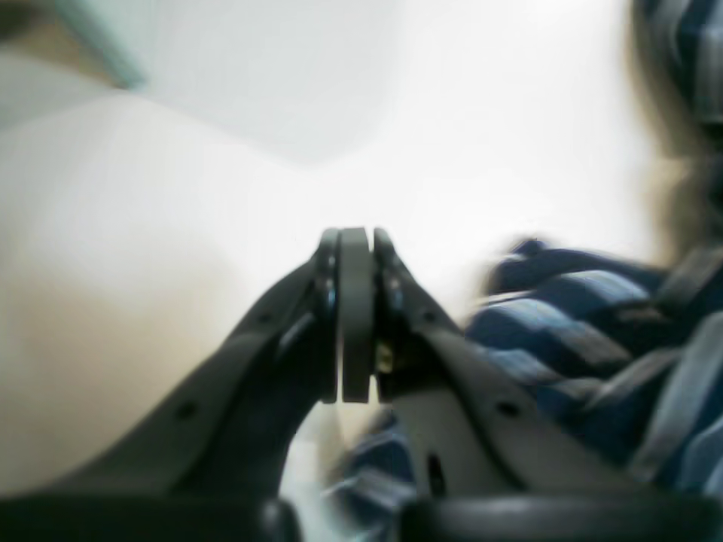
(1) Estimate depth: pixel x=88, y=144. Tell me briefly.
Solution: Close to 27.4 cm.
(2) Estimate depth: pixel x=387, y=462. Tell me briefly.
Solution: Close to 18.8 cm.
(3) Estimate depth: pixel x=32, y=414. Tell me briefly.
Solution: Close to 22.3 cm.
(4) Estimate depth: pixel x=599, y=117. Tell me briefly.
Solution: Close to 22.1 cm.
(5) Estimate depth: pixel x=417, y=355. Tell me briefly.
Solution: Close to 8.2 cm.
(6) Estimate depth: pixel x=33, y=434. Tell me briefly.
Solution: Close to 22.0 cm.
